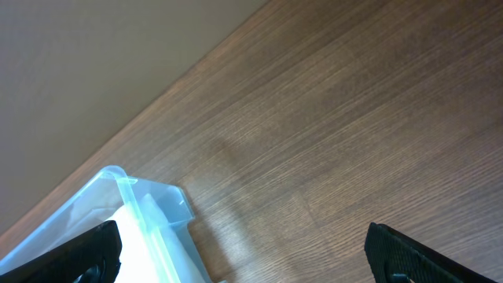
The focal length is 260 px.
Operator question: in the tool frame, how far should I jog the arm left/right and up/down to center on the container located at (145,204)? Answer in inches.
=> Left by 5.0 inches, down by 5.1 inches.
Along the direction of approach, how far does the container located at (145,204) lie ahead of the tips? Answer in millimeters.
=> 177 millimeters.
